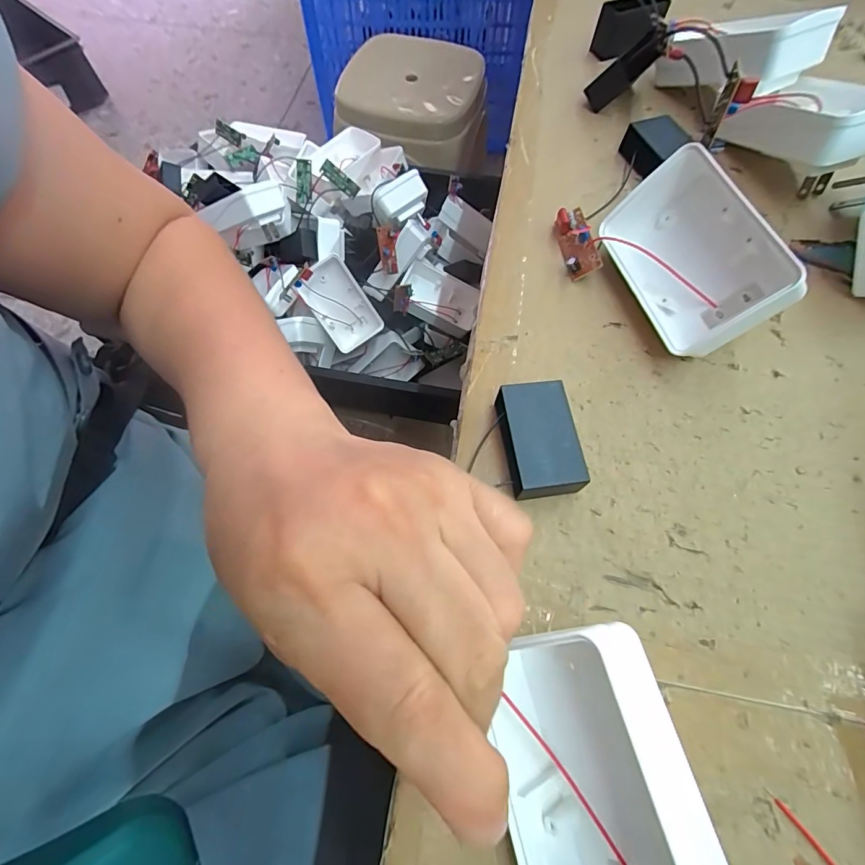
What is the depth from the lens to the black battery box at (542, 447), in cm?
18.8
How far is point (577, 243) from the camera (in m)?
0.232
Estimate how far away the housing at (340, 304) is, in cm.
46.5
